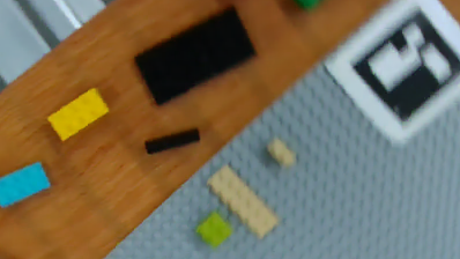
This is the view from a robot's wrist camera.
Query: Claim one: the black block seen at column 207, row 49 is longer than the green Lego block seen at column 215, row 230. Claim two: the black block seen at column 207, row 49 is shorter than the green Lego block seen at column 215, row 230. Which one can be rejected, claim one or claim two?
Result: Claim two
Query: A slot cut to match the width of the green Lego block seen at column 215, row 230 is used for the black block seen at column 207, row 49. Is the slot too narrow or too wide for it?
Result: Too narrow
